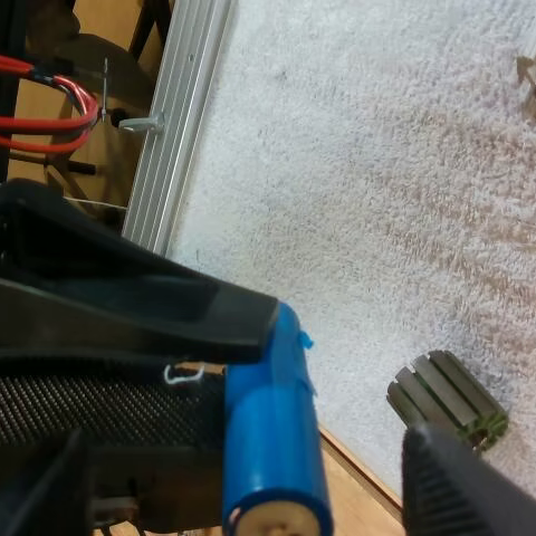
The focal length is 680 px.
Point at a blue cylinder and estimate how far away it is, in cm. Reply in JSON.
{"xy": [275, 480], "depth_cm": 11.4}
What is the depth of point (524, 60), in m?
0.302
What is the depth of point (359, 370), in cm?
40.6
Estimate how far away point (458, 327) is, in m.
0.348
